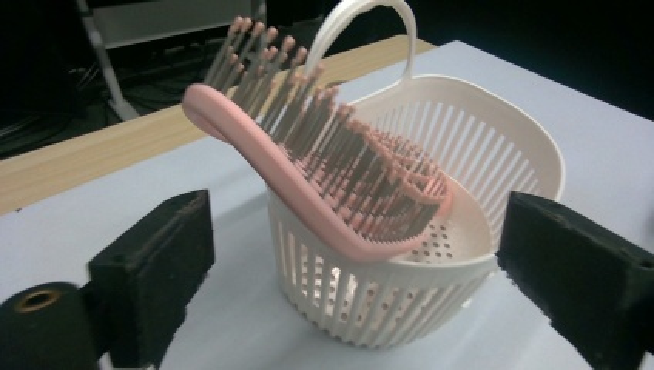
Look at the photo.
Input: Point to a pink hairbrush, then give the depth in centimetres.
Output: (324, 165), 10.3 centimetres
Input: So which is further, point (608, 139) or the white basket located at (492, 139)? Tell me briefly.
Output: For point (608, 139) versus the white basket located at (492, 139), the deeper object is point (608, 139).
